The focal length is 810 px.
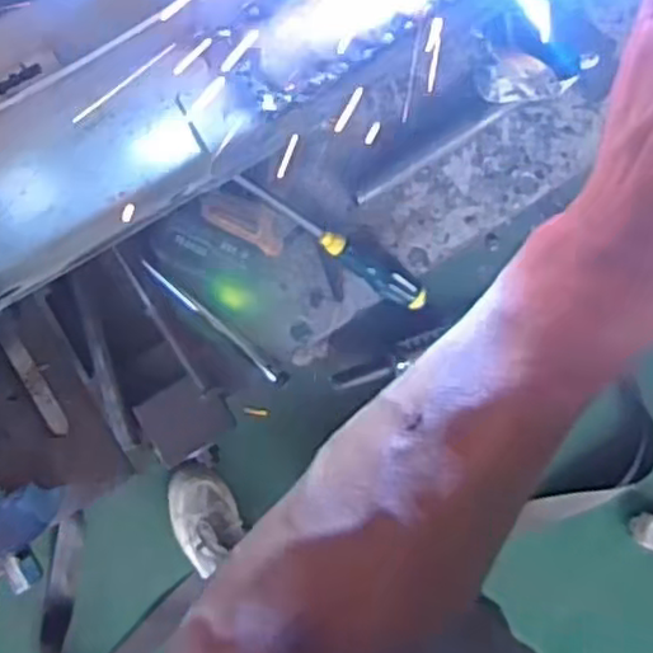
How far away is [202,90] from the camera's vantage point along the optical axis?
0.40 metres

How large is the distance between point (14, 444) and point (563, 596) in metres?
1.18

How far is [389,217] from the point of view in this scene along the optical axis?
88.0 centimetres

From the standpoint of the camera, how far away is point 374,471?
0.31 m

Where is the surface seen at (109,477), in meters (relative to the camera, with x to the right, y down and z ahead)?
(-0.163, 0.109, 0.605)

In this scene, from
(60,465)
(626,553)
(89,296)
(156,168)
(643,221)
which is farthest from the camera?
(626,553)

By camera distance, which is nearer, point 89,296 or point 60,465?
point 60,465

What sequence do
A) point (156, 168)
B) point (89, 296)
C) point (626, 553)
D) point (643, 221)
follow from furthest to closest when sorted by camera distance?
point (626, 553), point (89, 296), point (156, 168), point (643, 221)

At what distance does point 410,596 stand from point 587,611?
1333 mm

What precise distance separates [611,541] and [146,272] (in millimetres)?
1062

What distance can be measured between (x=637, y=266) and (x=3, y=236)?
281mm

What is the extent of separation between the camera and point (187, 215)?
0.78 m

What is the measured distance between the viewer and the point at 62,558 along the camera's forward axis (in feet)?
4.42

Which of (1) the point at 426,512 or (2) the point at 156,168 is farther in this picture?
(2) the point at 156,168

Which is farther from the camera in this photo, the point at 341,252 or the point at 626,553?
the point at 626,553

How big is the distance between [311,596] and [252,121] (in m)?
0.23

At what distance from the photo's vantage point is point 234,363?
0.84m

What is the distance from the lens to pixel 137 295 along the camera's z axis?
0.78 meters

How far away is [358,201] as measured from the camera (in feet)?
2.82

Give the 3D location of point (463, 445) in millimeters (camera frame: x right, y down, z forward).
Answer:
(46, 40, 309)

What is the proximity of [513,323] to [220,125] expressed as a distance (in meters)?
0.18

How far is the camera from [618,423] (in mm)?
1512

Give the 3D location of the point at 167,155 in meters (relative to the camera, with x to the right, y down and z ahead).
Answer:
(-0.083, -0.088, 0.401)
